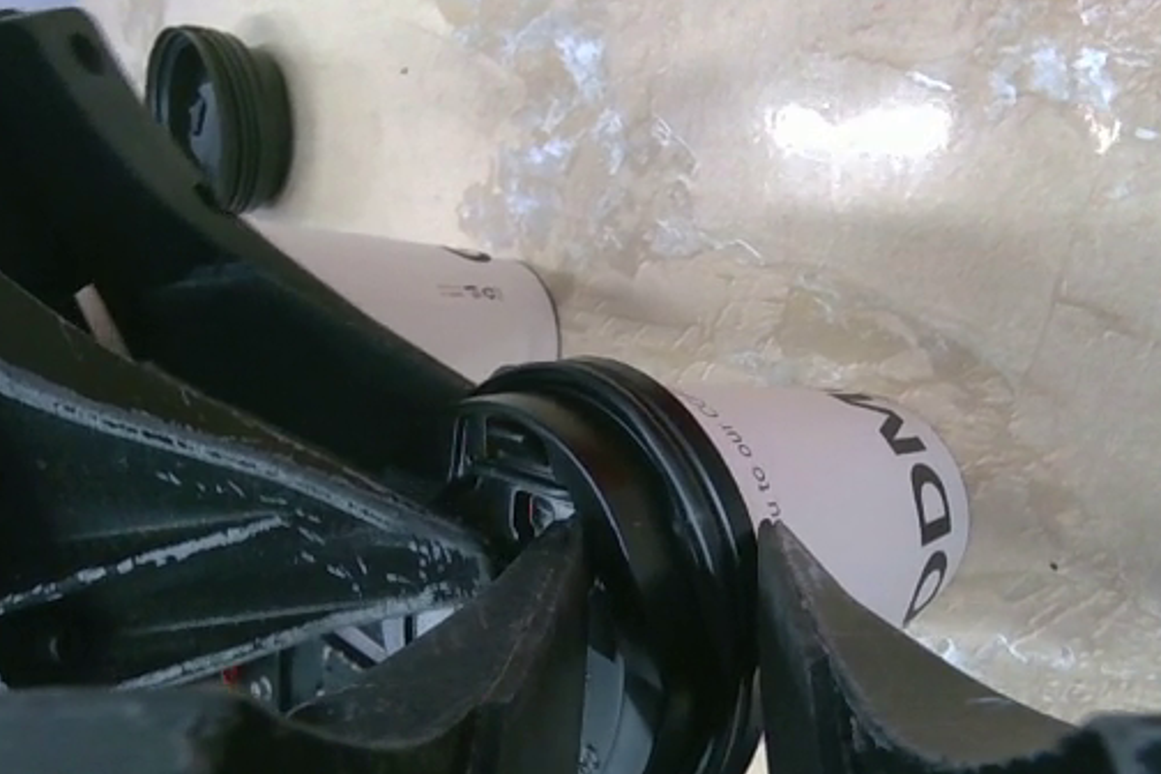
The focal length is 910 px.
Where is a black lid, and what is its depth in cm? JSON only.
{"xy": [213, 88], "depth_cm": 43.1}
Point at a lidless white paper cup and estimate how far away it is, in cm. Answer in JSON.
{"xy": [846, 468], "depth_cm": 17.3}
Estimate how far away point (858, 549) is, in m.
0.170
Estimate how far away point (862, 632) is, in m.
0.096
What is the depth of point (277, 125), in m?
0.437
